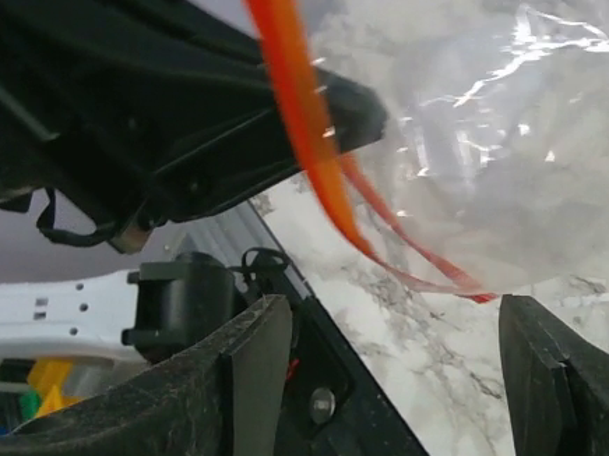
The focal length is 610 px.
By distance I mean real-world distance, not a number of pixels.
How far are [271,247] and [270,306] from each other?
1.664ft

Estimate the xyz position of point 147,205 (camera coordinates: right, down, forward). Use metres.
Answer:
(-0.054, -0.008, 0.228)

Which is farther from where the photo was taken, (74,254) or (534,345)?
(74,254)

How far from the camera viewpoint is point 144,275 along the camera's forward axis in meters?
0.492

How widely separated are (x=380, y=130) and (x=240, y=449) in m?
0.121

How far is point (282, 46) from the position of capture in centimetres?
17.0

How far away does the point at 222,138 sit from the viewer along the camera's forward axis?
21.0 cm

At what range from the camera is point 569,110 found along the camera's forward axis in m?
0.407

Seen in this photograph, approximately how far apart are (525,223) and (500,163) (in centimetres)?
5.2

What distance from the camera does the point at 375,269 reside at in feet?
1.697

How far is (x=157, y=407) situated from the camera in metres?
0.085

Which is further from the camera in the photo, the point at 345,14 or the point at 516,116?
the point at 345,14

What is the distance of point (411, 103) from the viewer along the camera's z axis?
0.528 meters

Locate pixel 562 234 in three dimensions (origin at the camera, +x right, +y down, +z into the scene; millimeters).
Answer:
(174, 5, 387)

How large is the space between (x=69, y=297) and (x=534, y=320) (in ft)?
1.418

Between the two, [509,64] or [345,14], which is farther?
[345,14]

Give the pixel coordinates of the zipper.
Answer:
(274, 62)

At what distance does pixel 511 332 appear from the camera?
127mm
